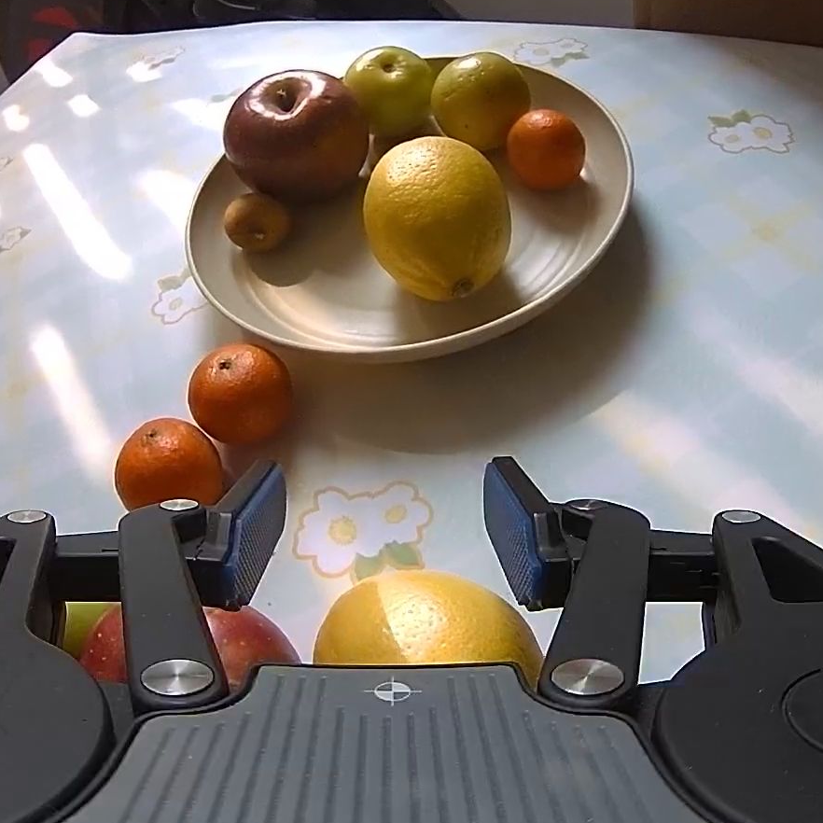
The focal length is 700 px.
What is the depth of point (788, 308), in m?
0.240
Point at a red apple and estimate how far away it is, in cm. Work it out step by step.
Pixel: (294, 131)
Edge pixels: (223, 136), (369, 136)
Size in pixels = 369 - 223 = 146 px
Actual size: about 6.6 cm
Distance = focal length * actual size / size in pixels = 700 * 6.6 / 146 = 31.6 cm
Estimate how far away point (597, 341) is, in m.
0.252
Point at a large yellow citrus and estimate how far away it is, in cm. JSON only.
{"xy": [393, 615], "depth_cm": 15.3}
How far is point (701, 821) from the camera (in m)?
0.037
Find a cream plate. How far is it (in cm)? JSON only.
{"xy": [320, 291], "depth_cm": 29.6}
